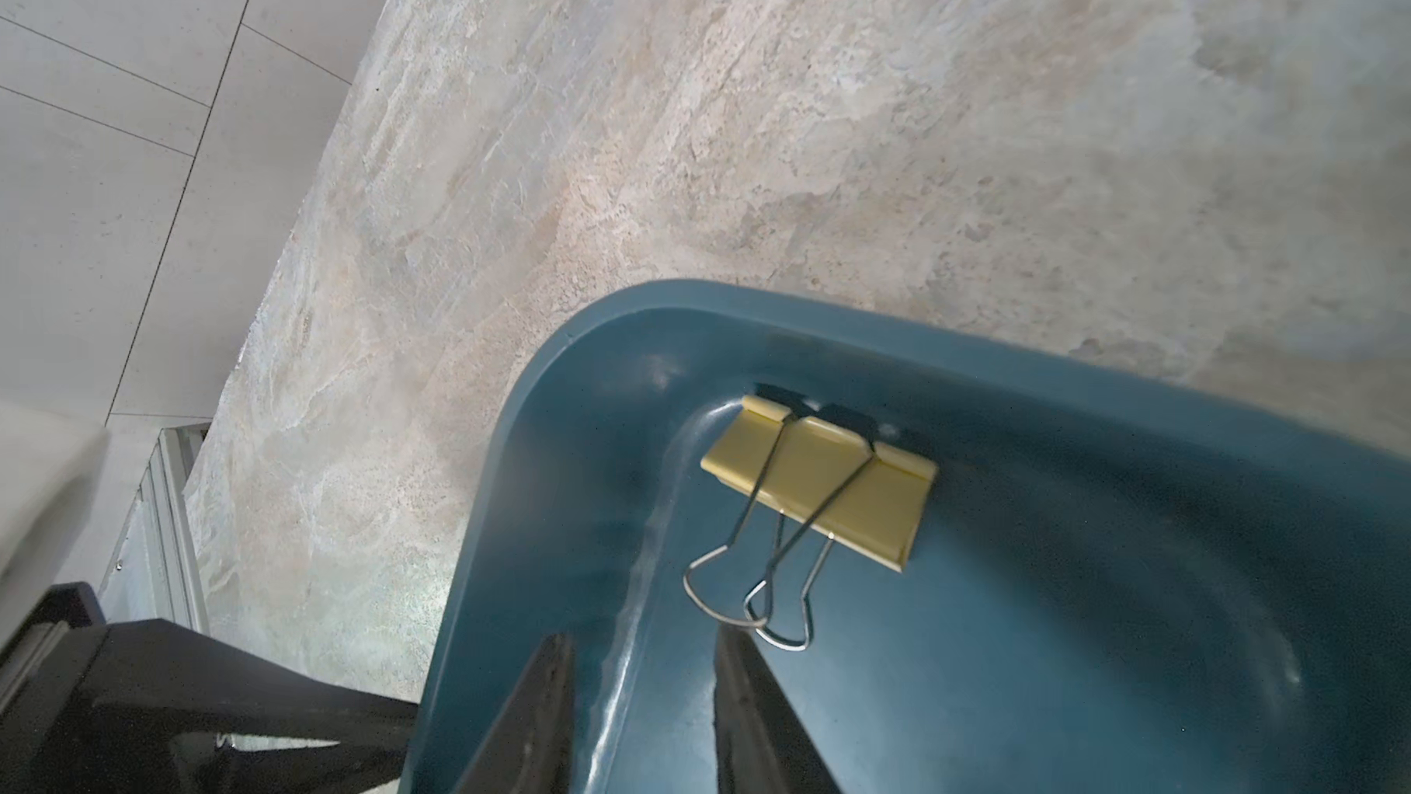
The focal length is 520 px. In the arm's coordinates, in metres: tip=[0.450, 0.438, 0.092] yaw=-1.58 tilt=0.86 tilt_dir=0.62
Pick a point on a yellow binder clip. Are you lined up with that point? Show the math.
Yellow binder clip: pixel (834, 490)
Going straight down, the gripper lands at: (770, 591)
Offset right in the image ≈ 0.023 m
Offset up in the image ≈ 0.026 m
Image right, in the arm's axes = (cos(yaw), sin(yaw)) = (cos(-1.58), sin(-1.58)) = (-0.009, -1.000)
Image up, in the arm's axes = (-sin(yaw), cos(yaw)) = (1.000, -0.009)
Move = offset right × image right + offset up × image up = 0.023 × (-0.009, -1.000) + 0.026 × (1.000, -0.009) = (0.026, -0.023) m
Target = tip + move = (0.450, 0.438) + (0.026, -0.023) = (0.476, 0.415) m
Length of the move = √(0.026² + (-0.023)²) = 0.035 m
Lined up (within 0.02 m)? 0.035 ≥ 0.02, so no
